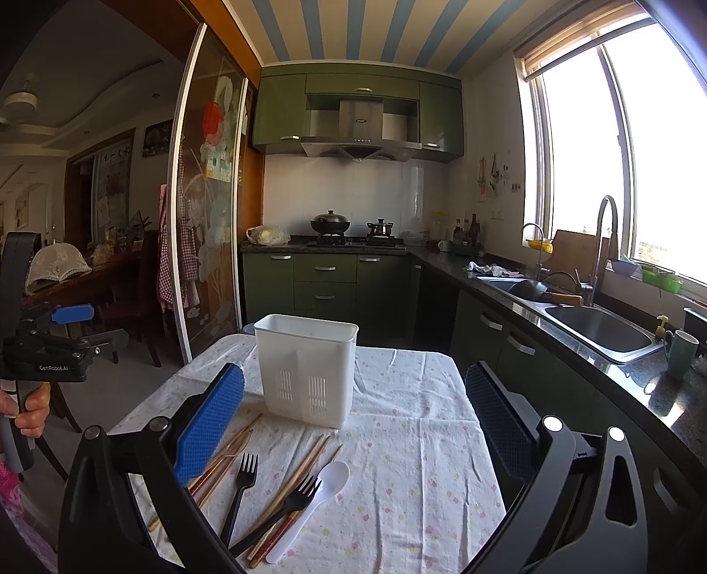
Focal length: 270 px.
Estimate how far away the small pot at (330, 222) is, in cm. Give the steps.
True size ≈ 31.4 cm
Edges: (310, 221), (349, 222)
Apparent size = √((349 − 310)² + (222 − 221)²) = 39 px
Distance = focal length × true size / apparent size = 270 × 31.4 / 39 = 217.4 cm
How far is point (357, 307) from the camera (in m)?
2.136
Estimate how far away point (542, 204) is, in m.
1.334
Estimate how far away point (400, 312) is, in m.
2.155
